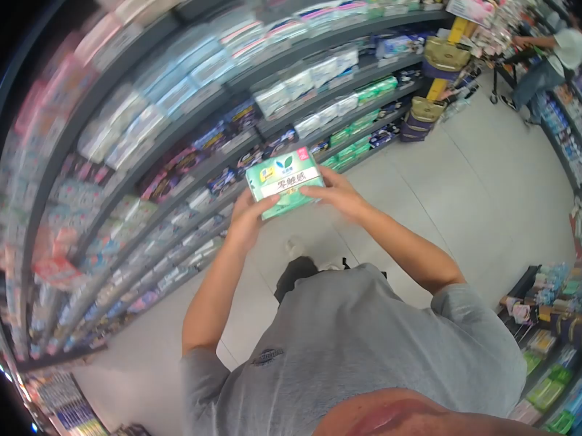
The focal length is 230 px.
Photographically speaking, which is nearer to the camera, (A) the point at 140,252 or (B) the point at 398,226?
(B) the point at 398,226

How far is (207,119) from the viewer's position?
580 mm

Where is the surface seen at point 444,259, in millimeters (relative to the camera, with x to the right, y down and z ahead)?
(267, 71, 321)

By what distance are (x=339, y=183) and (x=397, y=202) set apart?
47.09 inches

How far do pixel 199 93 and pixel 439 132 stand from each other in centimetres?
146.1

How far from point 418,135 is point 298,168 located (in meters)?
1.186

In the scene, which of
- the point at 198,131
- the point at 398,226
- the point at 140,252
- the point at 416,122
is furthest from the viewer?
the point at 416,122

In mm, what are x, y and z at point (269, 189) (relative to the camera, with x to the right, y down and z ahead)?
(-39, -51, 408)

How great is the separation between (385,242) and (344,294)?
12.1cm

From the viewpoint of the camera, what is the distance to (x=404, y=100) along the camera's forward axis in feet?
3.266

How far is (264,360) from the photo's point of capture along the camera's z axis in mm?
250

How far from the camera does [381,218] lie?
382 millimetres

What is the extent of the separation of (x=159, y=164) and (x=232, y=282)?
0.495 meters

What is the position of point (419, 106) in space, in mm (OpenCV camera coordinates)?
(661, -607, 942)

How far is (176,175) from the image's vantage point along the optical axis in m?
0.705

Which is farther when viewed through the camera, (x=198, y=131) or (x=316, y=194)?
(x=198, y=131)

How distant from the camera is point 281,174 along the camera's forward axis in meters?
0.407

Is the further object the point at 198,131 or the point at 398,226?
the point at 198,131

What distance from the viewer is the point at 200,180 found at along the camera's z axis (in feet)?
2.406

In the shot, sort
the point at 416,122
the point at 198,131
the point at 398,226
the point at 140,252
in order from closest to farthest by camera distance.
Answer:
1. the point at 398,226
2. the point at 198,131
3. the point at 140,252
4. the point at 416,122

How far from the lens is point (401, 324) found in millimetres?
228

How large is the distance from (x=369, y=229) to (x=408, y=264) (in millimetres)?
99

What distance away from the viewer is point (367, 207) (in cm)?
38.9
